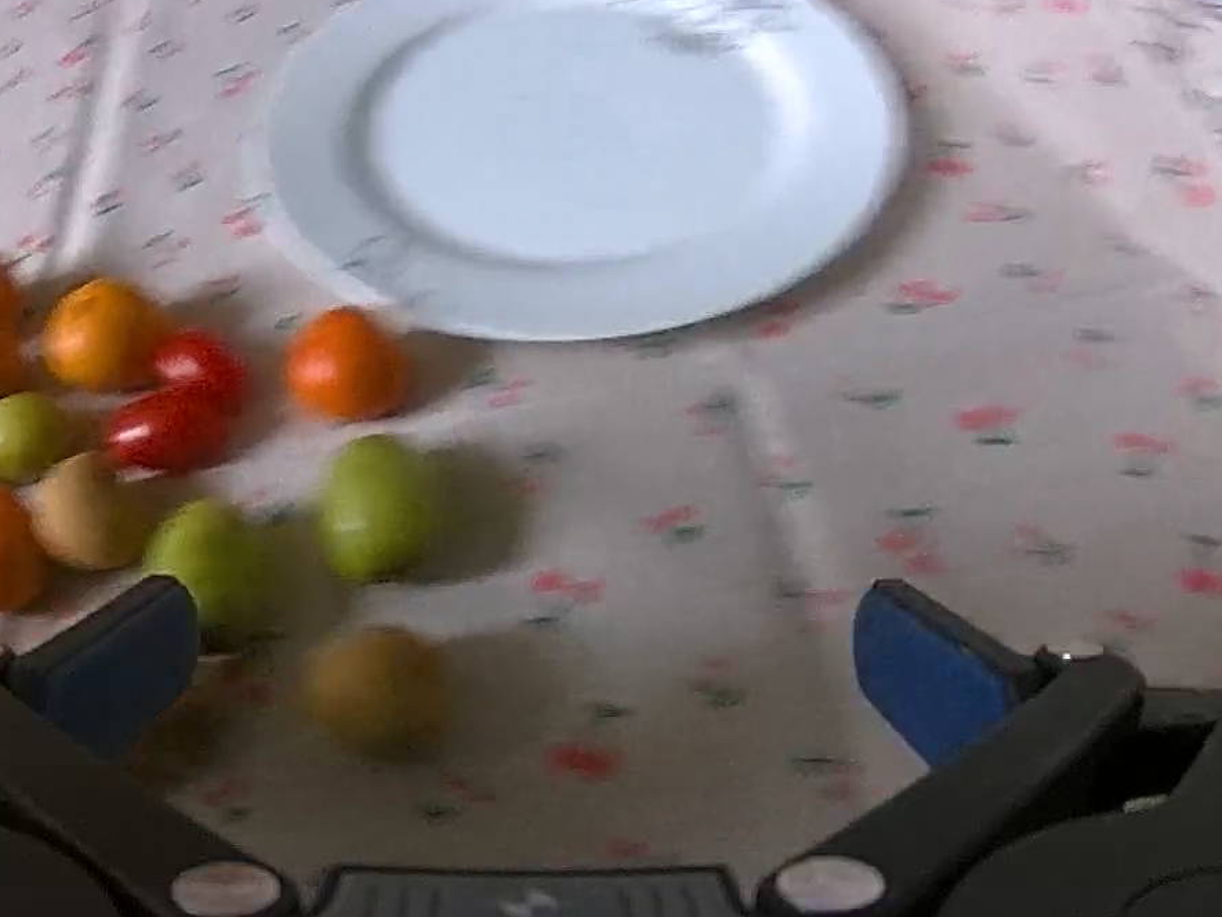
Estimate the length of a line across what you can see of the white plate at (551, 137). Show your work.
Physical span ≈ 20.0 cm
Opposite edges: (265, 137), (906, 137)
Span in the image = 906 - 265 = 641 px
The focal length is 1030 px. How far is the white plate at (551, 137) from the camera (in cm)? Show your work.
Distance = focal length * physical span / span in the image = 1030 * 20.0 / 641 = 32.1 cm
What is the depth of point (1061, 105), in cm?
30.3
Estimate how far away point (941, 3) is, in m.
0.352
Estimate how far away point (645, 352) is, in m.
0.264
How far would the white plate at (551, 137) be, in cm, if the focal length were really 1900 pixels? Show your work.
Distance = focal length * physical span / span in the image = 1900 * 20.0 / 641 = 59.3 cm
